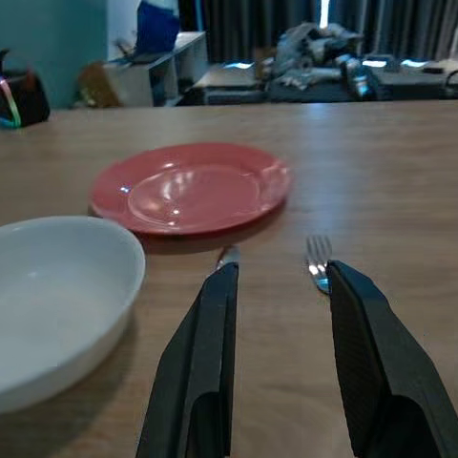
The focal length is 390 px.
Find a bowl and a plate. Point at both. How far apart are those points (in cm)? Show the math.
Bowl: at (23, 329), depth ≈ 24.3 cm
Plate: at (197, 188), depth ≈ 41.5 cm
Difference across the image ≈ 13.7 cm
Depth difference = 41.5 - 24.3 = 17.2 cm
Straight-line distance = sqrt(difference across the image^2 + depth difference^2) = sqrt(13.7^2 + 17.2^2) = 22.0 cm
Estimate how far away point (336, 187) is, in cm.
40.5
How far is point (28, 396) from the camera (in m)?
0.18
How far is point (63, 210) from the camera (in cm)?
38.2
